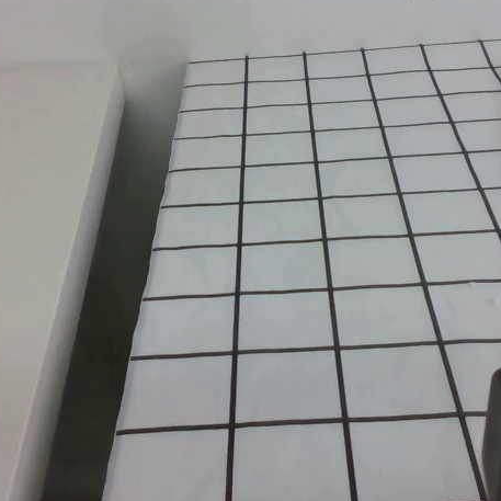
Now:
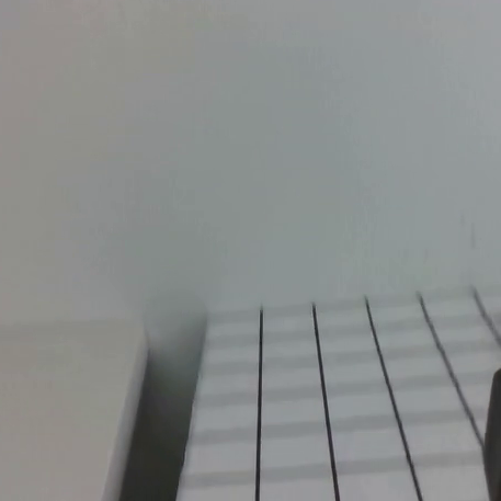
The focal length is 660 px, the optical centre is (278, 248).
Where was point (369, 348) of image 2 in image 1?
[364, 92]
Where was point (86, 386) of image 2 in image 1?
[57, 126]
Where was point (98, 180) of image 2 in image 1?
out of view
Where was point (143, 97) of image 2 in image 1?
out of view
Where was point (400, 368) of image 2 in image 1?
[395, 113]
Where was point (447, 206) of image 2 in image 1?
out of view
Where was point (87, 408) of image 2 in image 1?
[60, 147]
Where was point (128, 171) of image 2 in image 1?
out of view
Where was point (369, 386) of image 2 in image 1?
[361, 130]
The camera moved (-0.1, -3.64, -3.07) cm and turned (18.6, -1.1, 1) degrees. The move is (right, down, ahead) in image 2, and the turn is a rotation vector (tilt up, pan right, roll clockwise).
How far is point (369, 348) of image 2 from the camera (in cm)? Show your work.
In image 1: (364, 92)
Lens distortion: small
With the camera's turn undone = (364, 92) rotated by (-18.6, 1.1, -1) degrees = (374, 308)
Parallax in y = 308 - 348 = -40 px
Pixels from centre = 308 - 248 = 60 px
Depth = (focal length * move down - pixels from centre * move ahead) / parallax = (660 * (-3.64) - 60 * (-3.07)) / (-40) = (-2402.4 - (-184.2)) / (-40) = -2218.2 / (-40) = 55.5 cm
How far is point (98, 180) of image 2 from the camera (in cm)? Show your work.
In image 1: out of view, so can't triangulate
Depth ~ 56.9 cm
